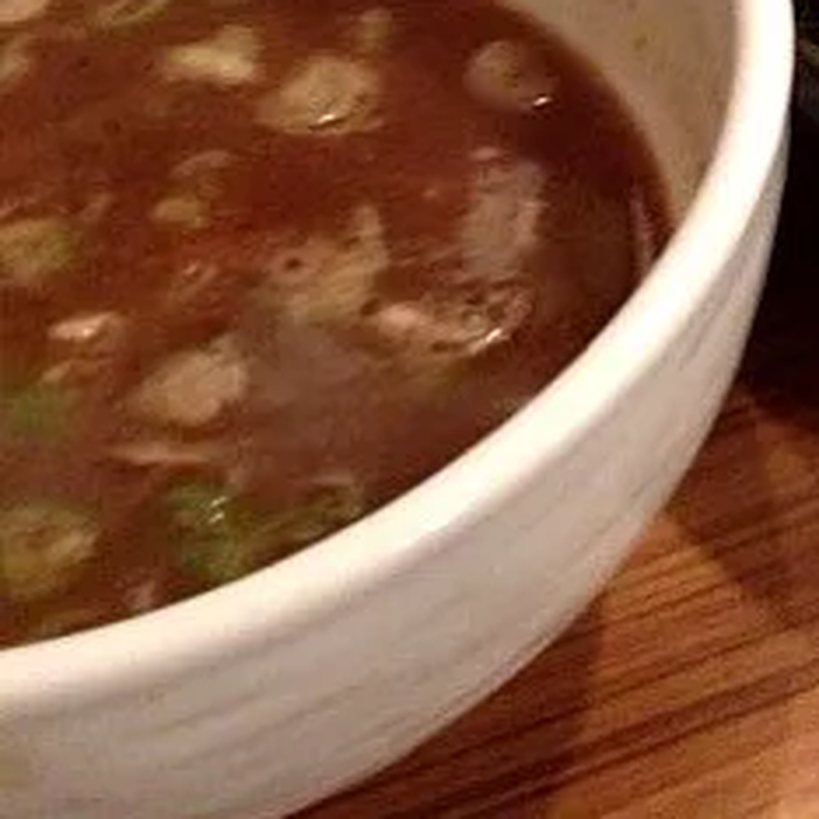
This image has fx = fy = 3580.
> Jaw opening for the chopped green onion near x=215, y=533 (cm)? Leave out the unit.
1.2
